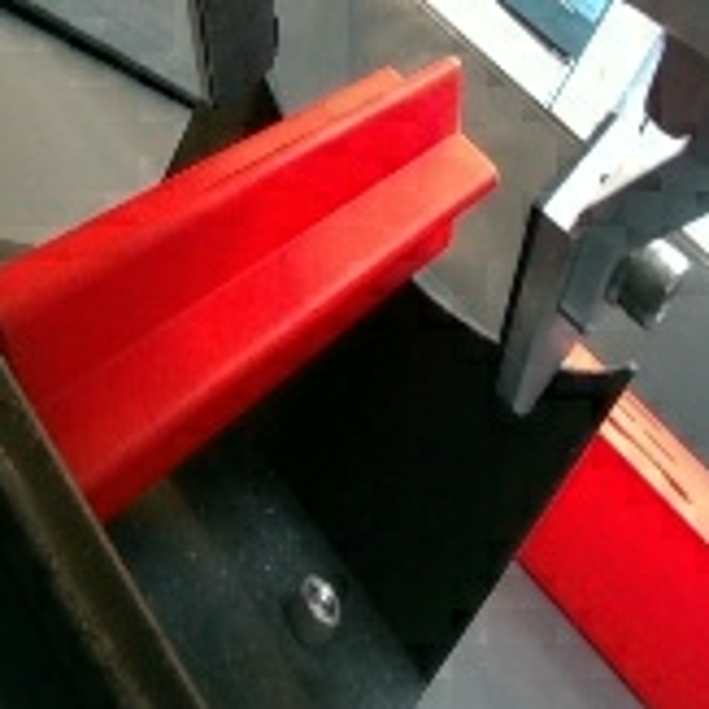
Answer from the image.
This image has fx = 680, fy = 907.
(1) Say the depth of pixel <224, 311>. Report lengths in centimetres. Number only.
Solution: 11.5
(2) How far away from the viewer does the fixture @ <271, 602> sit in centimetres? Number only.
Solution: 13.6
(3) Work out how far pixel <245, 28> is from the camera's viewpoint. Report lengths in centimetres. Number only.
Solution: 15.5
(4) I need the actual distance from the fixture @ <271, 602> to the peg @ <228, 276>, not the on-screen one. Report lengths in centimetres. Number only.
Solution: 5.1
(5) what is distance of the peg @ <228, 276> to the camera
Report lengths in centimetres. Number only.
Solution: 11.7
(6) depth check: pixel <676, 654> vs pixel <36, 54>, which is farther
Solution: pixel <36, 54>
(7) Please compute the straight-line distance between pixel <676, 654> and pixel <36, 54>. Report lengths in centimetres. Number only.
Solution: 31.6
